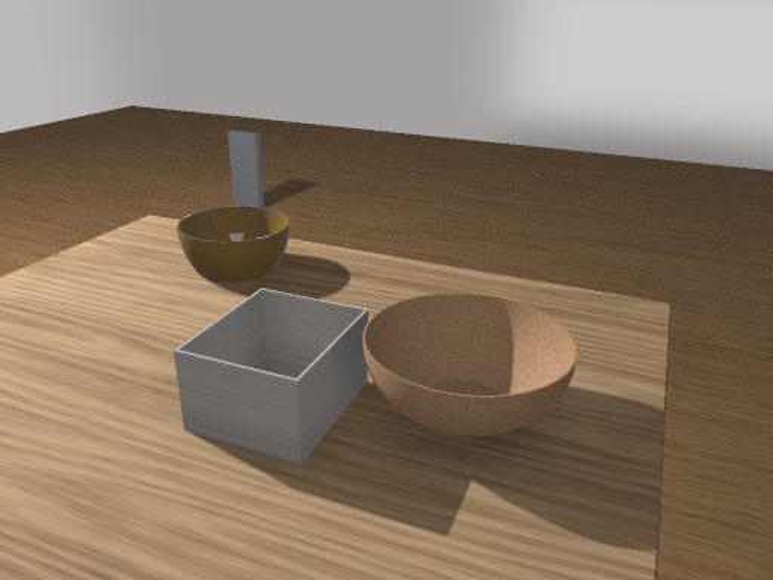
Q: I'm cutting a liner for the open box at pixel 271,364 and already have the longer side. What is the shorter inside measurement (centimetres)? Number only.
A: 10.9
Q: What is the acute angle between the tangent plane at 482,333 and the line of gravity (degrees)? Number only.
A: 32
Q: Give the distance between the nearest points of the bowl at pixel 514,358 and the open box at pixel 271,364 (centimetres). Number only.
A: 0.7
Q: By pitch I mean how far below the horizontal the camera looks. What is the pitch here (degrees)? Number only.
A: 25
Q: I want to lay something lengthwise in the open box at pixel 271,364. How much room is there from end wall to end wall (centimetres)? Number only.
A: 12.9
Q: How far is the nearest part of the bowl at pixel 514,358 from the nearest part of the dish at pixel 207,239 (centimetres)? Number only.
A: 26.5
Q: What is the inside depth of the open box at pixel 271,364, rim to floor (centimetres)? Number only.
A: 7.6
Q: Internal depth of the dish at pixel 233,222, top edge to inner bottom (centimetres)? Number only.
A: 5.8
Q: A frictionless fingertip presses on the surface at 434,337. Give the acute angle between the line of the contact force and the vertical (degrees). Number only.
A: 53
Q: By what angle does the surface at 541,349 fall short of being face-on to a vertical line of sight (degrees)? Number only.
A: 63
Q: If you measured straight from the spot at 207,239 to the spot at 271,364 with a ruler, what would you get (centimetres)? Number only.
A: 33.1
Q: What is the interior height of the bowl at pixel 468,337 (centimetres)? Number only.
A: 7.1
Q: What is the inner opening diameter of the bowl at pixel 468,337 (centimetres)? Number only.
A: 18.0
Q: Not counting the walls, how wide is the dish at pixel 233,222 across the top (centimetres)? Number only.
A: 14.1
